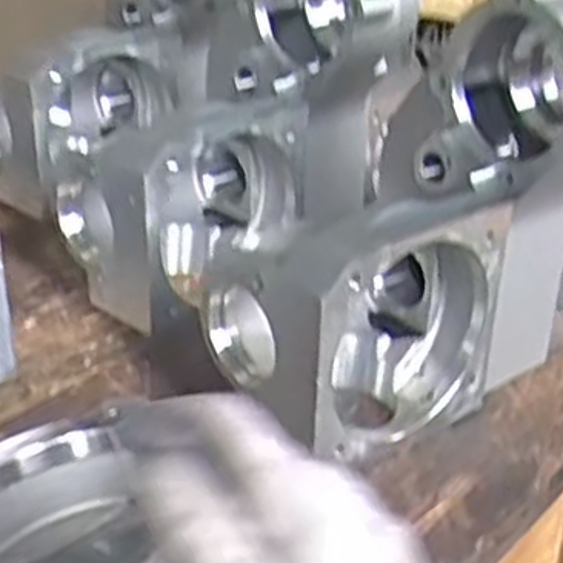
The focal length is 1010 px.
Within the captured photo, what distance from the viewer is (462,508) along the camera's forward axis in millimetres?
719

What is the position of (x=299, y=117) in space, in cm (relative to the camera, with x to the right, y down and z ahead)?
(1.7, -15.3, 96.3)

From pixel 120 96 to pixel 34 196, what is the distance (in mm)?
205

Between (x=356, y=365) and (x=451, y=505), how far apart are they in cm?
15.6

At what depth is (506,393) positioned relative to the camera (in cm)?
86.5

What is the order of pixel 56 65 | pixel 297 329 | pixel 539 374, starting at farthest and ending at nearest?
1. pixel 56 65
2. pixel 539 374
3. pixel 297 329

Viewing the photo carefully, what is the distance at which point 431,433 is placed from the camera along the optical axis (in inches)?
31.91

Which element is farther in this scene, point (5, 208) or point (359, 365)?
point (5, 208)

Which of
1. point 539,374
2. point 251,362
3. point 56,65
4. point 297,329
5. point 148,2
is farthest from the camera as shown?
point 148,2

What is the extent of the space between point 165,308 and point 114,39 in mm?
355

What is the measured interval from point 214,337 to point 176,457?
1.375 feet

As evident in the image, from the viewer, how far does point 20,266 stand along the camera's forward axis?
1.045m

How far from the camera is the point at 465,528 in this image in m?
0.705

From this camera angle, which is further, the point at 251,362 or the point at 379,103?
the point at 379,103

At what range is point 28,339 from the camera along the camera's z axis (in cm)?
92.4

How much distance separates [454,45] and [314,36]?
27.1 cm

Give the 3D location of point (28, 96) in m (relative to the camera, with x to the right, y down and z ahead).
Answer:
(-0.259, -0.190, 1.080)

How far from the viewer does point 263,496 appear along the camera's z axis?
0.360 m

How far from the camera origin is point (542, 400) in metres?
0.849

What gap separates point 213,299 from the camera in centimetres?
77.2

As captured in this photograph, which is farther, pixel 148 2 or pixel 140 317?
pixel 148 2

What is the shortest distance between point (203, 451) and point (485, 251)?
17.34 inches

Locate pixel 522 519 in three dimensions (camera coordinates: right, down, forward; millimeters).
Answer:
(176, 174, 719)
